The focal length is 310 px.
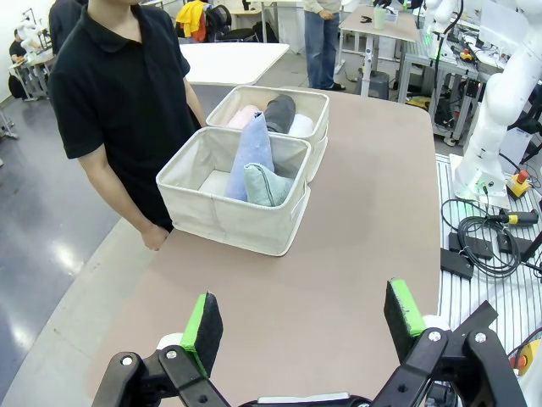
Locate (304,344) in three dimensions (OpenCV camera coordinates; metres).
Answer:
(0.071, 0.238, 0.507)

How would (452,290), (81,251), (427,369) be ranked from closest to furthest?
(427,369) → (452,290) → (81,251)

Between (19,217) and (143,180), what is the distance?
180.5 cm

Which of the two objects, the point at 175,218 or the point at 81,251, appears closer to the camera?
the point at 175,218

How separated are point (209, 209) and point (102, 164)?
0.953 ft

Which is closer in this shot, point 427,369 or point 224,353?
point 427,369

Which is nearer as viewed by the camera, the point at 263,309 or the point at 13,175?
the point at 263,309

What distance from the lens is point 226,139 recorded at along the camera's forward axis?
27.44 inches

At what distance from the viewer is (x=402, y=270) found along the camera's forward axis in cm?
63.1

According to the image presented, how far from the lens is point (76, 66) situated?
18.70 inches

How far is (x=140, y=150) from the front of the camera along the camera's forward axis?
670 mm

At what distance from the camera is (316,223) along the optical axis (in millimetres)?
714

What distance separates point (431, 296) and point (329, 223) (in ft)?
0.965

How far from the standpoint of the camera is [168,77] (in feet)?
2.103

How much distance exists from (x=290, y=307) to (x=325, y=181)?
388mm

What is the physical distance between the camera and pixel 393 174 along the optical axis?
33.96 inches

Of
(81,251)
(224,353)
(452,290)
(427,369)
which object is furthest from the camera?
(81,251)

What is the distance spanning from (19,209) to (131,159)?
189.6 centimetres

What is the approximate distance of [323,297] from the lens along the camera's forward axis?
1.898 feet

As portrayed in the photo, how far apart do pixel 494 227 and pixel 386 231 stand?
0.527 m

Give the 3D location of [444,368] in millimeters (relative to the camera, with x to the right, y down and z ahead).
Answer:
(63, 55, 85)

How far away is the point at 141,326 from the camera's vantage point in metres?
0.503

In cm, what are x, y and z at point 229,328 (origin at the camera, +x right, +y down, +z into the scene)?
(-6.3, 21.1, 51.9)
